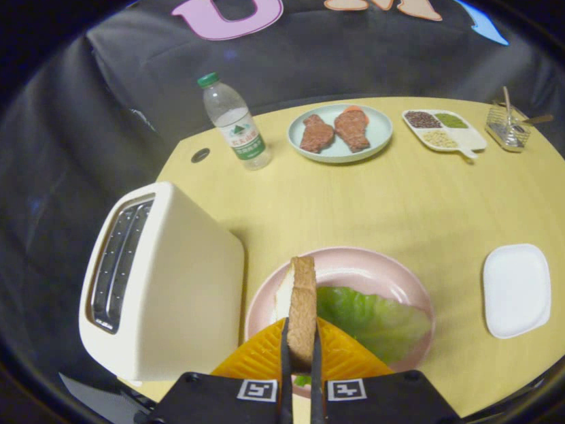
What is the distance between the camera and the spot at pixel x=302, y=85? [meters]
Approx. 0.599 meters
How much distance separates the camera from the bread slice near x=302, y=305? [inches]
Approx. 4.7 inches
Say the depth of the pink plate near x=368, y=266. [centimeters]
Approx. 23.2 centimeters
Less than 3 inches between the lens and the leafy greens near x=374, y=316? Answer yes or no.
No
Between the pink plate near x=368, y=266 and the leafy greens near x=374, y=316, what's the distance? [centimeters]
Approx. 6.9 centimeters
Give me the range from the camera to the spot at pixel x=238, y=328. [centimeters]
Approx. 23.3 centimeters
